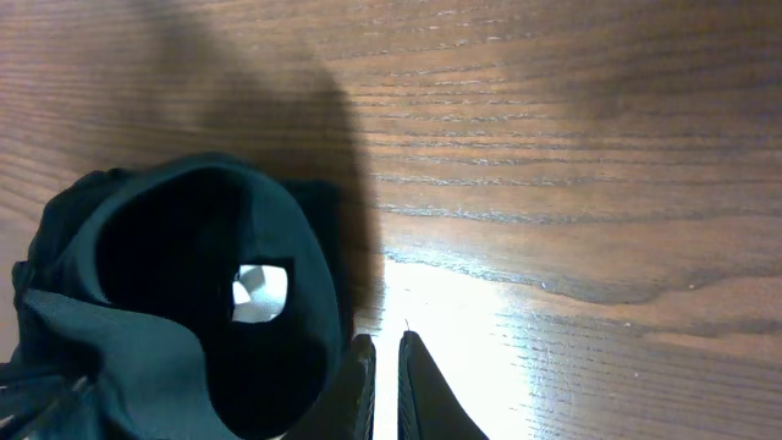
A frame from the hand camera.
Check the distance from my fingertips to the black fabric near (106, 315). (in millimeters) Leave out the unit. 160
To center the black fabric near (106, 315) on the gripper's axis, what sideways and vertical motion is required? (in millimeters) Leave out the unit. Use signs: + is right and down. -132, 48
